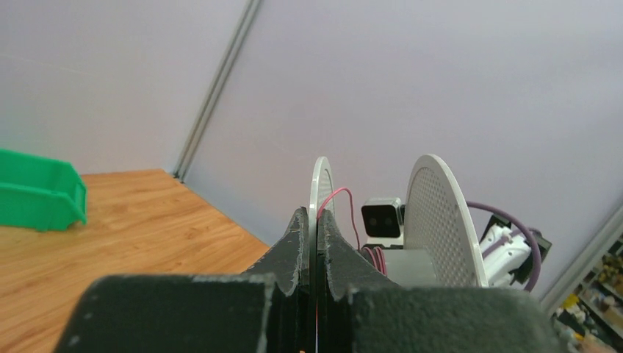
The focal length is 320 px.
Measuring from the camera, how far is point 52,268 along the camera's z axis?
0.476 meters

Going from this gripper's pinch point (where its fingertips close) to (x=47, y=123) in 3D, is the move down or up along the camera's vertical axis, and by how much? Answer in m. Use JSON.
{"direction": "up", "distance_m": 0.125}

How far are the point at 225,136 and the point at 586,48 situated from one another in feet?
3.012

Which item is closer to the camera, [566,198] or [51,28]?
[51,28]

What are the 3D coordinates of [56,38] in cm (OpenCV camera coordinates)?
(-44.9, -24.3, 54.2)

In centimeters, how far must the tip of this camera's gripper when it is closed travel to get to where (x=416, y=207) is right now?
7.1

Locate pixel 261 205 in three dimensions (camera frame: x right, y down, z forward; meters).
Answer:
(-0.168, 0.078, 0.950)

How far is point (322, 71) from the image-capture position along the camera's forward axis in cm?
85.6

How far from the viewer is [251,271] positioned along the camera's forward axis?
0.260 ft

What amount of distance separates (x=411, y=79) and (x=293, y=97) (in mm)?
318

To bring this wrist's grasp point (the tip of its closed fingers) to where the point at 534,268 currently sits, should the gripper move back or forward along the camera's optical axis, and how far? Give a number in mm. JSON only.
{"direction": "forward", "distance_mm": 351}

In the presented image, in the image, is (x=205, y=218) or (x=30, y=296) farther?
(x=205, y=218)

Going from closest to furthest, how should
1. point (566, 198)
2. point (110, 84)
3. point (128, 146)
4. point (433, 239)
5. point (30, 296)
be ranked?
point (433, 239) < point (30, 296) < point (110, 84) < point (566, 198) < point (128, 146)

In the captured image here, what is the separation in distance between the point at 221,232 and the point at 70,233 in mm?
318

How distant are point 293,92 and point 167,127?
14.40 inches

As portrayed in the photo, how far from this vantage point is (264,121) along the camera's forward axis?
0.921m

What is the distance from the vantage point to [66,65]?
1.893 feet

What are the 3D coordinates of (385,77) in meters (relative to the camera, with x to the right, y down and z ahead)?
(0.173, -0.259, 0.808)

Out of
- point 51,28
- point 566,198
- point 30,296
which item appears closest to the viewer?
point 30,296

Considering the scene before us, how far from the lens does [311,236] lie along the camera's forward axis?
11.6 cm

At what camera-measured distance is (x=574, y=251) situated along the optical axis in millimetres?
717

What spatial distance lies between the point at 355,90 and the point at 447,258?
740 mm

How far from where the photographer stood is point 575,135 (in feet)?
2.281

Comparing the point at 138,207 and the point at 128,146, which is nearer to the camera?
the point at 138,207

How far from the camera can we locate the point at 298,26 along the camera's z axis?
0.864m

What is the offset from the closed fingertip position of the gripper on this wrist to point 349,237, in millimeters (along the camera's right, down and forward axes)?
(90, 141, 727)

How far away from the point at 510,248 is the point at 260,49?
78.4cm
